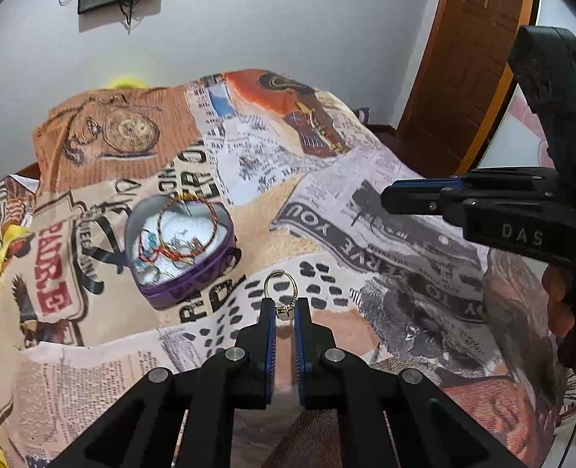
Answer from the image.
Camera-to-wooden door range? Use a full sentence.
The depth of the wooden door is 1147 mm.
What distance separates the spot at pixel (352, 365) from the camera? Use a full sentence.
The spot at pixel (352, 365) has a depth from the camera of 72 mm.
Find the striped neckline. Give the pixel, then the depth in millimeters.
The camera can't see the striped neckline from here.
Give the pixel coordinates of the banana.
There isn't a banana in this view.
